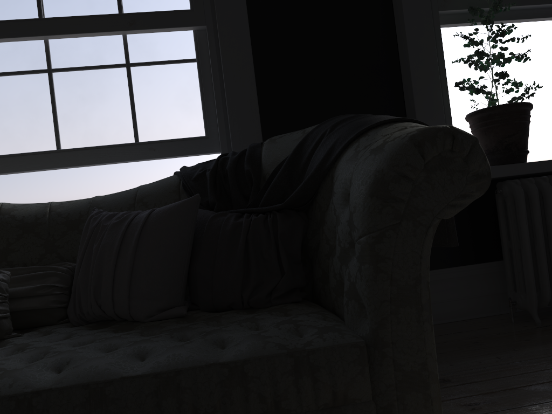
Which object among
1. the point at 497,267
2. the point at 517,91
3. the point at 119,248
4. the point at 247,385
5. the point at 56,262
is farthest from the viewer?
the point at 497,267

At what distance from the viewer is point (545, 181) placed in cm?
270

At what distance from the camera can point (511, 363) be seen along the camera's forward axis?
82.9 inches

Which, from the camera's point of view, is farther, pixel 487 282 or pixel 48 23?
pixel 487 282

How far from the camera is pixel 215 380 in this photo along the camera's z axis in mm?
1153

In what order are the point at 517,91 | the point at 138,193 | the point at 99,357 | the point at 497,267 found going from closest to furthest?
the point at 99,357
the point at 138,193
the point at 517,91
the point at 497,267

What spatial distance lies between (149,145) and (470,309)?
218 centimetres

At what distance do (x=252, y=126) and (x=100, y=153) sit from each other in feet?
2.83

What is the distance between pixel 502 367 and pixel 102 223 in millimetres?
1780

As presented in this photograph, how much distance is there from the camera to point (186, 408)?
1.14 metres

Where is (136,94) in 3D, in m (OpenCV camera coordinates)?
(-0.80, -0.70, 2.74)

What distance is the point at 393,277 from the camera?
1.21 meters

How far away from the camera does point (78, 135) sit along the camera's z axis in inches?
106

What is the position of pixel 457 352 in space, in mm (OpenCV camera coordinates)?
(891, 667, 2348)

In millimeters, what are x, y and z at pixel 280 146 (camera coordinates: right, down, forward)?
(17, -295, 2007)

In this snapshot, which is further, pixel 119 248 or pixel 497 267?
pixel 497 267

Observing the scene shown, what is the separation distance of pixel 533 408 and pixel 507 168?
1.51m

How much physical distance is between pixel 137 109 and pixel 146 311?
150 centimetres

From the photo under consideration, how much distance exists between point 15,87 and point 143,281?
1.69 metres

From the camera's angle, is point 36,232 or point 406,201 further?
point 36,232

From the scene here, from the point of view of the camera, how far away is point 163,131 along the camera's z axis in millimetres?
2758

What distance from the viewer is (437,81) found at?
2.87m

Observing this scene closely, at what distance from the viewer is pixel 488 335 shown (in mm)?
2576
